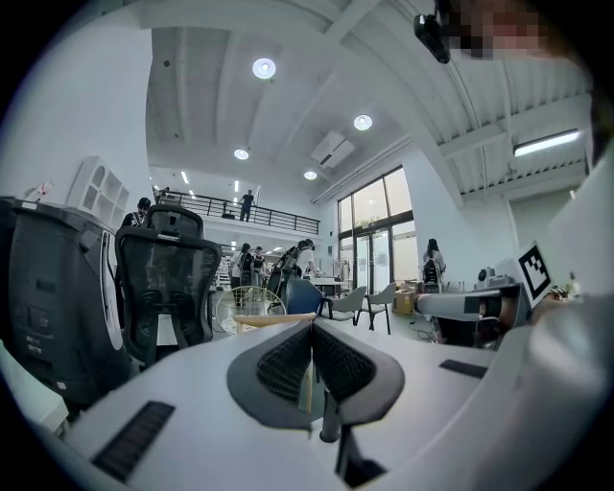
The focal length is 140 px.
How far apart, point to point, are the spot at pixel (x=270, y=189) and the spot at pixel (x=275, y=232)?
Options: 3.56 metres | 1.97 metres
Answer: 1.97 metres
I'd like the distance from the camera to the spot at pixel (x=270, y=189).
Options: 12.45 metres | 6.03 metres | 25.72 metres | 2.92 metres
Answer: 6.03 metres
What's the camera depth reading for the spot at pixel (x=272, y=129)?
Options: 4.21 metres | 7.49 metres | 13.34 metres
Answer: 4.21 metres
How far off is the spot at pixel (x=275, y=232) from whoever took this picture?
Options: 23.56 metres | 11.88 metres | 5.99 metres | 46.72 metres
Answer: 5.99 metres
Is the spot at pixel (x=322, y=194) more in the foreground than the spot at pixel (x=372, y=281)?
Options: No | Yes
Answer: No
distance camera the spot at pixel (x=318, y=115)
Options: 6.73 metres | 22.41 metres | 12.28 metres | 3.69 metres
Answer: 3.69 metres
Give me the depth of the spot at pixel (x=332, y=264).
Options: 25.59 metres | 12.48 metres | 6.09 metres
Answer: 6.09 metres
